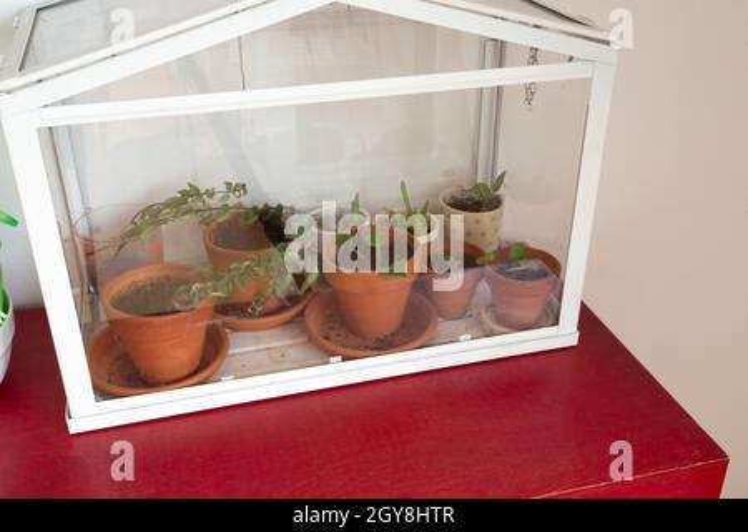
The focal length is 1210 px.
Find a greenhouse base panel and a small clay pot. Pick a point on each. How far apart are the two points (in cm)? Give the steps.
Greenhouse base panel: pixel (311, 381), depth: about 109.6 cm
Small clay pot: pixel (158, 333), depth: about 105.7 cm
Offset across the image: about 13.9 cm
Depth offset = 109.6 - 105.7 = 3.9 cm
Distance = sqrt(offset across the image^2 + depth offset^2) = sqrt(13.9^2 + 3.9^2) = 14.4 cm
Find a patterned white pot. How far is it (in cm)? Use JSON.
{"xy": [476, 223], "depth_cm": 114.4}
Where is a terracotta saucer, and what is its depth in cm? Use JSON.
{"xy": [128, 378], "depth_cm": 107.6}
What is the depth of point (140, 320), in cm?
105.6
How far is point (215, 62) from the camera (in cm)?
99.9
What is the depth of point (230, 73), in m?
1.001
